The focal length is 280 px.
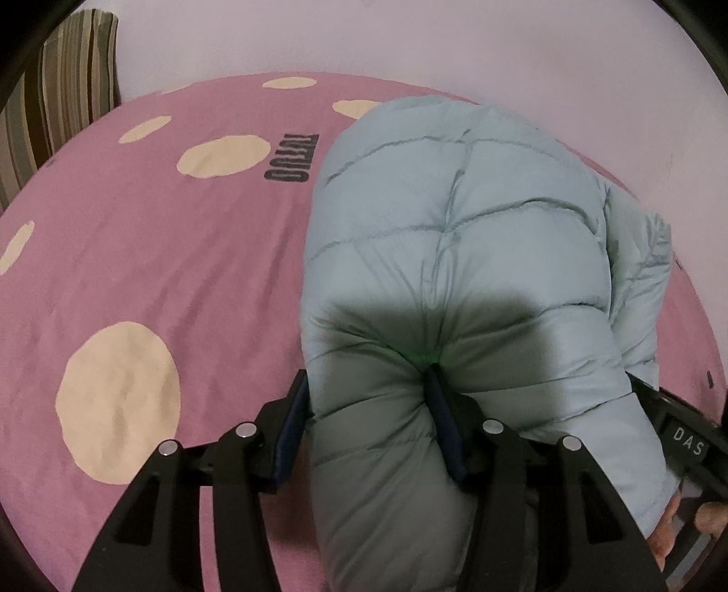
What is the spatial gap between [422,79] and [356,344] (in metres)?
0.698

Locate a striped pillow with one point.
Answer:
[68, 82]

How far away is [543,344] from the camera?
0.326ft

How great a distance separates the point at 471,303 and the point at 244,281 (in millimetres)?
134

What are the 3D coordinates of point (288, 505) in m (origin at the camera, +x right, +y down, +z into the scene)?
(-0.036, 0.091, 0.100)

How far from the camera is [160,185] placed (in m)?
0.207

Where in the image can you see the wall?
[455,41]

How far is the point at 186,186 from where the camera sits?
0.209m

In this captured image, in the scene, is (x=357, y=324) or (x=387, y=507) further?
(x=357, y=324)

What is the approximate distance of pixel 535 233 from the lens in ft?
0.366

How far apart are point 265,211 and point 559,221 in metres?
0.204

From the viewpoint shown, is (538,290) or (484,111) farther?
(484,111)

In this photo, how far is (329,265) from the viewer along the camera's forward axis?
126 millimetres

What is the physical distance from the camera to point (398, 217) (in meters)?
0.123

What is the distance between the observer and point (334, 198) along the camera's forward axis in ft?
0.459

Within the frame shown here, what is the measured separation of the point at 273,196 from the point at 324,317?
0.148m

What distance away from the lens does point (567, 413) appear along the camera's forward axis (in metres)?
0.083

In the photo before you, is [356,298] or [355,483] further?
[356,298]

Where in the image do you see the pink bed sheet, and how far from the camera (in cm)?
(159, 254), 16.3 cm

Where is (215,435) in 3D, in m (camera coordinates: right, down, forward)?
(-0.075, 0.063, 0.112)
